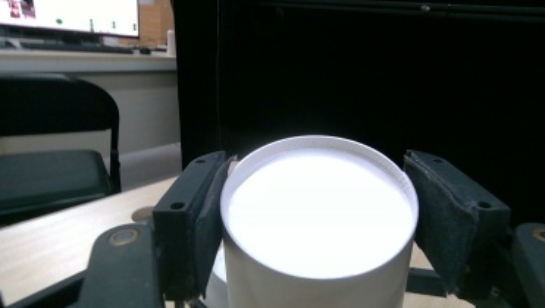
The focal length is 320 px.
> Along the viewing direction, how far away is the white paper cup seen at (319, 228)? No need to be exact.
0.08m.
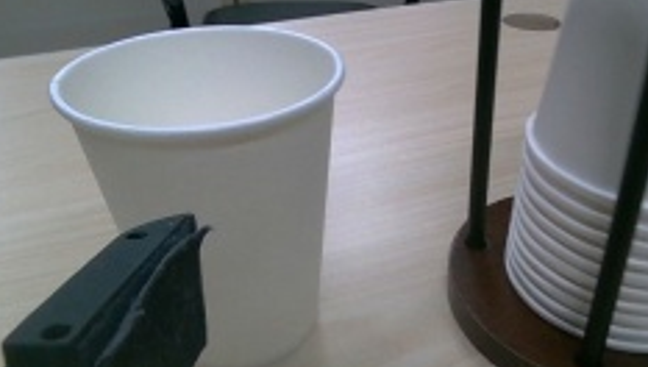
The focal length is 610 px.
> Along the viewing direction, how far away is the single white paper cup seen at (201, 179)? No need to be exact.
0.14m.
